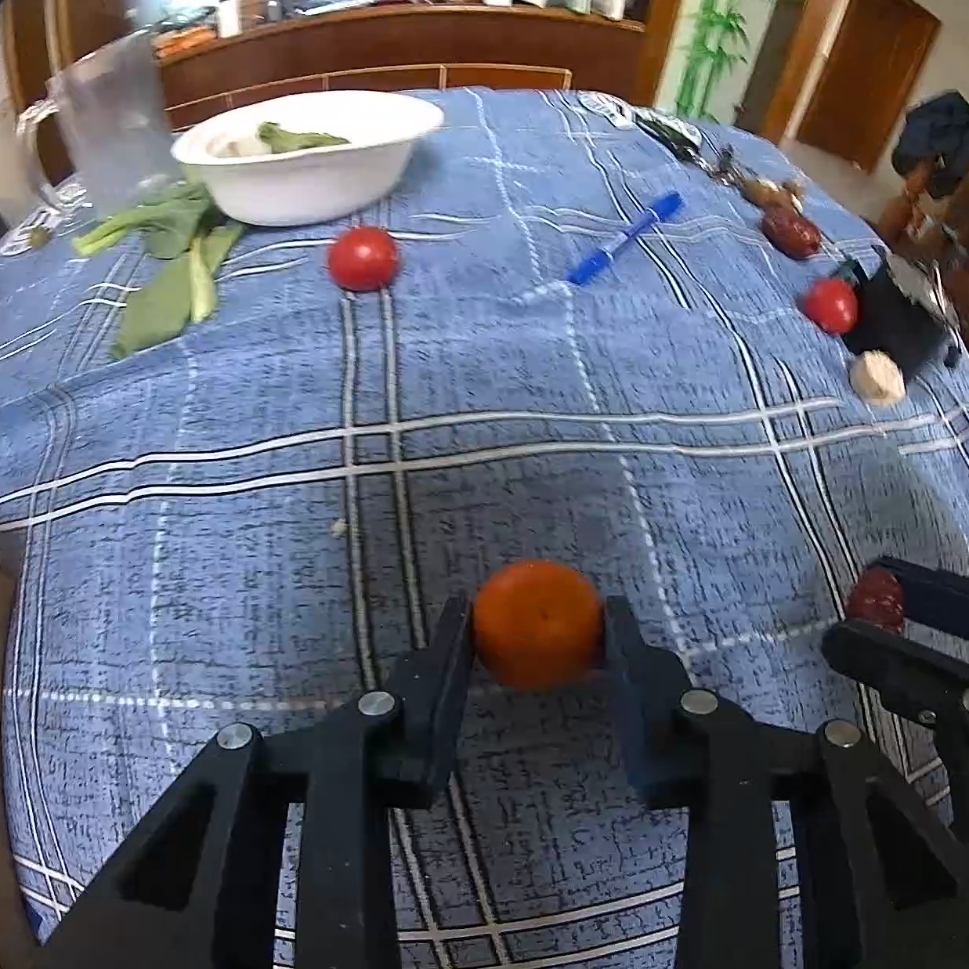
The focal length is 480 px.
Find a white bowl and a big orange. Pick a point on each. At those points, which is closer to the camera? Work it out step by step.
White bowl: pixel (298, 188), depth ≈ 17.6 cm
Big orange: pixel (537, 612), depth ≈ 10.9 cm
Comparison: 10.9 < 17.6
Closer to the camera: big orange
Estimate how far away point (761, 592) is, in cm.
14.1
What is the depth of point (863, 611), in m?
0.11
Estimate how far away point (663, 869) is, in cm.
9.7
